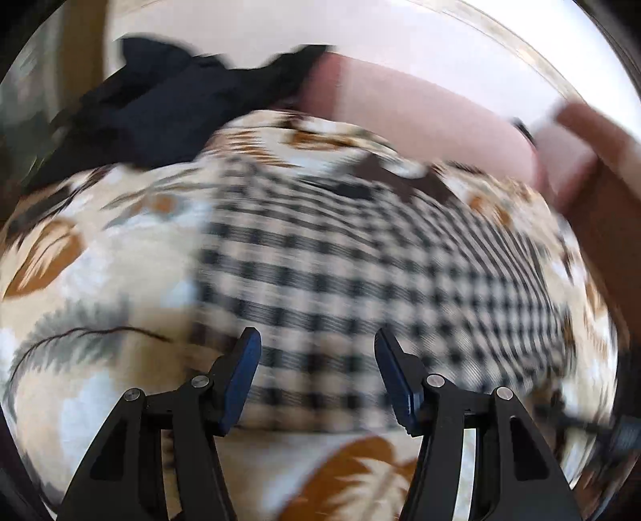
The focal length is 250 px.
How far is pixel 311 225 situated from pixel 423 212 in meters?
0.17

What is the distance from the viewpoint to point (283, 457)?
0.392 ft

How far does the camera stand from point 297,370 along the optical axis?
6.18 inches

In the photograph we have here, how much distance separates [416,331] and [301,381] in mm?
100

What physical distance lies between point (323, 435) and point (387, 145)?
0.56m

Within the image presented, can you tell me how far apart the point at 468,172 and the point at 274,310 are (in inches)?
24.07

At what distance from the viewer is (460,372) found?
0.573ft

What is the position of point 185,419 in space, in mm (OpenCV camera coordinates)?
(-39, 45, 54)

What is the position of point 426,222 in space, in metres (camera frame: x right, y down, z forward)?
(0.133, -0.056, 0.280)

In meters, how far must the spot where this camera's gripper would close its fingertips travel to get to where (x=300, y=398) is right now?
0.05

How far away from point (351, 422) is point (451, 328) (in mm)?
120

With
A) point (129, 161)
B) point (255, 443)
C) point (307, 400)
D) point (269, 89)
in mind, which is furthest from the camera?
point (269, 89)

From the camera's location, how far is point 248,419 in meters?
0.13

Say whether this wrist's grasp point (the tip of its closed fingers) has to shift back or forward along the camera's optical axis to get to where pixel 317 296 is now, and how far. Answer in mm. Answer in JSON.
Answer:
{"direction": "forward", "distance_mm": 50}

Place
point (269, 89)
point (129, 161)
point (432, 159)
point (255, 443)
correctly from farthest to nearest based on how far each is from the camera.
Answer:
1. point (432, 159)
2. point (269, 89)
3. point (129, 161)
4. point (255, 443)

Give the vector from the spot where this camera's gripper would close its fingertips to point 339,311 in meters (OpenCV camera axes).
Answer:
(0.015, -0.002, 0.049)

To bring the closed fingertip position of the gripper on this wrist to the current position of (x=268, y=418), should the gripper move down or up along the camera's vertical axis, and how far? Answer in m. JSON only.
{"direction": "down", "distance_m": 0.060}

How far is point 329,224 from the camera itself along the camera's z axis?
221 millimetres

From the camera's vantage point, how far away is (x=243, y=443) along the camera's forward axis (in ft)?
0.39

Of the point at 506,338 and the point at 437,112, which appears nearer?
the point at 506,338

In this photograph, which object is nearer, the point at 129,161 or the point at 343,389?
the point at 343,389

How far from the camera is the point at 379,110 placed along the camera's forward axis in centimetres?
47.5

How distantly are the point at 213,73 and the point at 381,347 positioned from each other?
487 millimetres

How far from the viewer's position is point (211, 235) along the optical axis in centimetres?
17.2

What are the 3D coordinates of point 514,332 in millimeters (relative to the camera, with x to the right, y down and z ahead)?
(234, 77, 217)

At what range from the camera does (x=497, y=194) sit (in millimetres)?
481
